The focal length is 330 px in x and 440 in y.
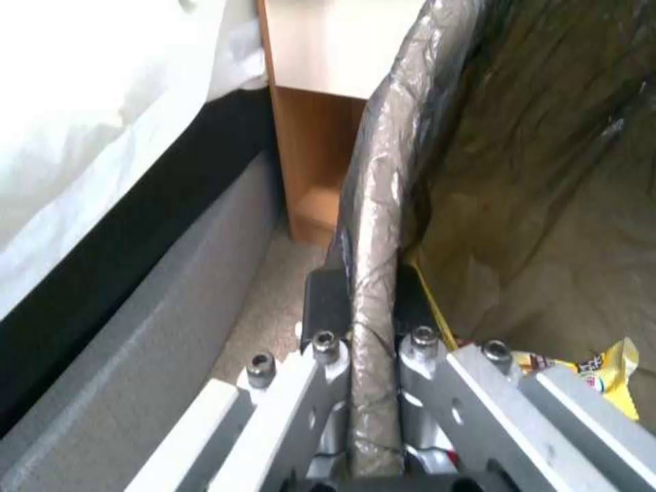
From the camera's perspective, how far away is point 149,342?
44.2 centimetres

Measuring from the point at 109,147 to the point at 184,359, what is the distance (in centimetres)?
27.4

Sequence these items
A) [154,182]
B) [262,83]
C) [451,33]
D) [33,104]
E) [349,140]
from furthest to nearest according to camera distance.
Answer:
[349,140] → [262,83] → [154,182] → [33,104] → [451,33]

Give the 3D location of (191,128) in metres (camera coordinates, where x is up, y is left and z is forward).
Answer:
(0.121, 0.178, 0.447)

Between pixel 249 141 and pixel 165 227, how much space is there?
0.635 ft

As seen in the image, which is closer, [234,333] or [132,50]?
[132,50]

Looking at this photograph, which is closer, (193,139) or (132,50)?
(132,50)

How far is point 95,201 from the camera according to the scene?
1.091 ft

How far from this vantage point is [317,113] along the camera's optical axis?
702mm

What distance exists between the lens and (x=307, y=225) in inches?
28.24

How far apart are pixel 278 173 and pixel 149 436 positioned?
16.92 inches

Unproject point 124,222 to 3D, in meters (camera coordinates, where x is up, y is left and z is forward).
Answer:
(0.023, 0.237, 0.393)

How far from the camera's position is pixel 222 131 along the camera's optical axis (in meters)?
0.509

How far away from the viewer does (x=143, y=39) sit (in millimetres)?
322

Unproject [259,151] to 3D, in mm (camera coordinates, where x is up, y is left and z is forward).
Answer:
(135, 121, 621)

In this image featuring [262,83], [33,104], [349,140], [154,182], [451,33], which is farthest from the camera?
[349,140]

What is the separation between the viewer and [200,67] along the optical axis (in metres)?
0.368

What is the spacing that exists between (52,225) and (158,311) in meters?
0.162

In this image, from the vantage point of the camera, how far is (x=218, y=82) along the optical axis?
464 mm

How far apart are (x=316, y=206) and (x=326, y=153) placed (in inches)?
4.64

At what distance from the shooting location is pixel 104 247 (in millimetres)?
379

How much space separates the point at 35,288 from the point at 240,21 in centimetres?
36.1
